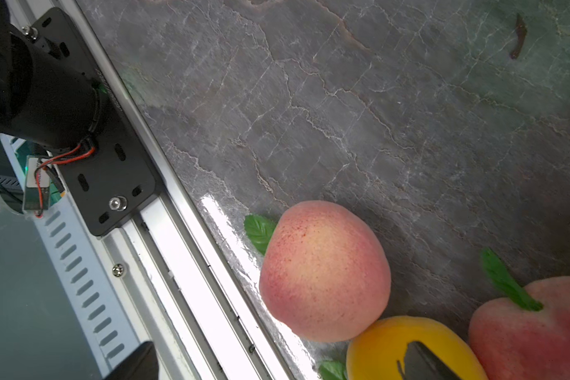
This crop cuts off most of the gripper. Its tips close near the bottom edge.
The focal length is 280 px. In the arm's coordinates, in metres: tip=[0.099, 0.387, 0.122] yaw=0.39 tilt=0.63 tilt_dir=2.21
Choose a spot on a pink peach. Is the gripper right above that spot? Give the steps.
Pink peach: at (324, 270)
Where the gripper would land: (295, 321)
Offset right in the picture ≈ 0.015 m
Offset up in the picture ≈ 0.025 m
Picture right, in the arm's axes = (cos(yaw), sin(yaw)) = (cos(0.39), sin(0.39)) = (0.925, 0.380)
Picture up, in the arm's axes = (-sin(yaw), cos(yaw)) = (-0.380, 0.925)
Move = offset right × picture right + offset up × picture up = 0.015 × (0.925, 0.380) + 0.025 × (-0.380, 0.925) = (0.004, 0.029) m
Target = tip + move = (0.099, 0.387) + (0.004, 0.029) = (0.103, 0.416) m
Length of the move = √(0.004² + 0.029²) = 0.029 m
Lined up (within 0.02 m)? 0.029 ≥ 0.02, so no
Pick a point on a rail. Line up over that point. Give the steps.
Rail: at (192, 302)
Where the gripper would land: (295, 321)
Offset right in the picture ≈ -0.089 m
Offset up in the picture ≈ -0.006 m (measured parallel to the ground, though from here the point appears above the landing spot)
Picture right, in the arm's axes = (cos(yaw), sin(yaw)) = (cos(0.39), sin(0.39)) = (0.925, 0.380)
Picture up, in the arm's axes = (-sin(yaw), cos(yaw)) = (-0.380, 0.925)
Move = offset right × picture right + offset up × picture up = -0.089 × (0.925, 0.380) + (-0.006) × (-0.380, 0.925) = (-0.080, -0.039) m
Target = tip + move = (0.099, 0.387) + (-0.080, -0.039) = (0.019, 0.348) m
Length of the move = √((-0.080)² + (-0.039)²) = 0.089 m
Already lined up (within 0.02 m)? 0.089 ≥ 0.02, so no
